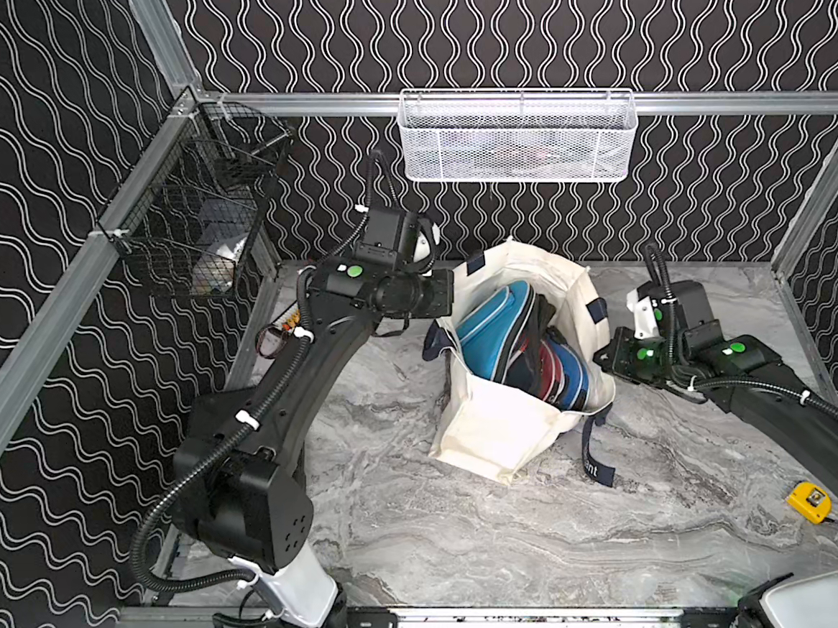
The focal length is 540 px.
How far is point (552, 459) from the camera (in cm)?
93.9
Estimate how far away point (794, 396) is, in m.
0.525
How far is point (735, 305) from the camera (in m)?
1.161
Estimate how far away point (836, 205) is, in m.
1.088
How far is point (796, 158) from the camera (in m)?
1.057
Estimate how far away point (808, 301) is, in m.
1.184
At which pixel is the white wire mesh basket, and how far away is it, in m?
(518, 134), 1.296 m
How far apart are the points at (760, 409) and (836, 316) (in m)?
0.658
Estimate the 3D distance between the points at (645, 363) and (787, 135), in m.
0.623
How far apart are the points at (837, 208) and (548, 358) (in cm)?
68.6
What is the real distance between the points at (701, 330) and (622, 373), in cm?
13.7
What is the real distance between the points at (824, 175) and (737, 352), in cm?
69.6
